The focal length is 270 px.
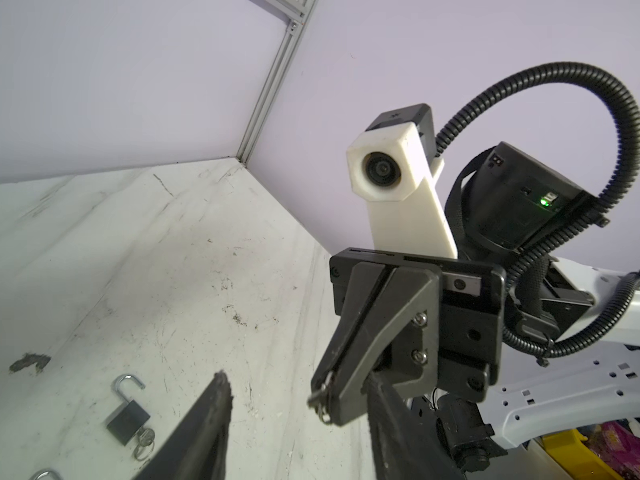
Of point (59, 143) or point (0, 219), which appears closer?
point (0, 219)

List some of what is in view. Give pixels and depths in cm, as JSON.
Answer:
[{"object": "small silver key", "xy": [320, 401], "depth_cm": 11.3}]

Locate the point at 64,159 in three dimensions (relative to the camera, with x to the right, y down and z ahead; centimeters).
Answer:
(-45.4, -13.4, 44.7)

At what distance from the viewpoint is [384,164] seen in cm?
14.3

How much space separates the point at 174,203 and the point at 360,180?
1.698 feet

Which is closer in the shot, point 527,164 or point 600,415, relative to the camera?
point 527,164

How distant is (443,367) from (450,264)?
0.183ft

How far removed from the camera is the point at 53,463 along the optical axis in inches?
9.69

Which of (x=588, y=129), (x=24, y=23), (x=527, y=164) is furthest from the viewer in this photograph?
(x=588, y=129)

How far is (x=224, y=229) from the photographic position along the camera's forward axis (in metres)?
0.581

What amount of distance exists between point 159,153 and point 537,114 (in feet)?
2.576

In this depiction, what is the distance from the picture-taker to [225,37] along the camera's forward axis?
54.3cm

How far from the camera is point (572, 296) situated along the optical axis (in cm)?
23.1

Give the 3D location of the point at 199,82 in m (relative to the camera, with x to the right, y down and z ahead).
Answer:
(-0.262, -0.319, 0.563)

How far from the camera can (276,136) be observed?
2.574ft

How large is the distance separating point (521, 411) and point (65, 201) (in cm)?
74.0

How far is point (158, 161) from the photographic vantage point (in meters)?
0.610

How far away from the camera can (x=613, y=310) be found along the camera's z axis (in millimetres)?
214
